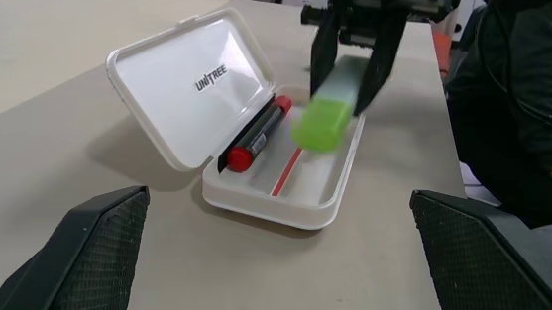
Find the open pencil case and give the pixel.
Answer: column 279, row 181
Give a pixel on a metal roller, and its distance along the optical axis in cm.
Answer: No metal roller visible.
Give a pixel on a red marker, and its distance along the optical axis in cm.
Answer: column 257, row 138, 28.4 cm
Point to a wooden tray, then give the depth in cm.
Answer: Not in this picture.
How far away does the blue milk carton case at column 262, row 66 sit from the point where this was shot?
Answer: Not in frame.
